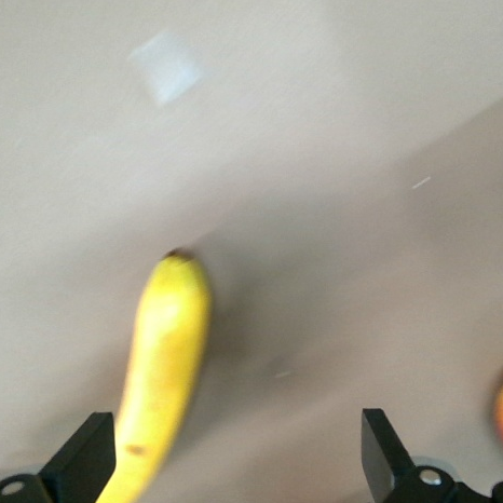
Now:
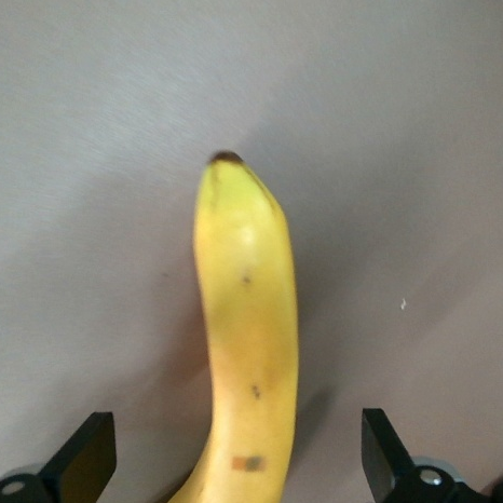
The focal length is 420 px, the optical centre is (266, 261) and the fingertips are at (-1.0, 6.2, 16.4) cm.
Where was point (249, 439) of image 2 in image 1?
[141, 435]
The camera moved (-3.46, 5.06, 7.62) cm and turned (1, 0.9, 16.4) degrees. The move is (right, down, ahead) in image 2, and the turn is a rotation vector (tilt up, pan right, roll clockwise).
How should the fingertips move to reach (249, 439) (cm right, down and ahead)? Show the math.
In image 1: (141, 435)
Lens distortion: small
With the camera's turn undone = (141, 435) rotated by (-1, -0.9, -16.4) degrees = (189, 474)
Parallax in x = 189 − 249 = -60 px
Pixels from centre = 189 − 266 = -77 px
Depth = (focal length × move right − pixels from centre × move ahead) / parallax = (420 × (-3.46) − (-77) × 7.62) / (-60) = (-1453.2 − (-586.74)) / (-60) = -866.46 / (-60) = 14.4 cm
Right of the camera = (x − centre x) × depth / focal length = (249 − 266) × 14.4 / 420 = -0.6 cm
Down from the camera = (y − centre y) × depth / focal length = (439 − 261) × 14.4 / 420 = 6.1 cm
From the fingertips = (right, down, depth) − fingertips = (-0.6, 6.1, 14.4) − (-1.0, 6.2, 16.4) = (0.4, -0.1, -2.0) cm
If I closed now, would that point be between the fingertips? yes
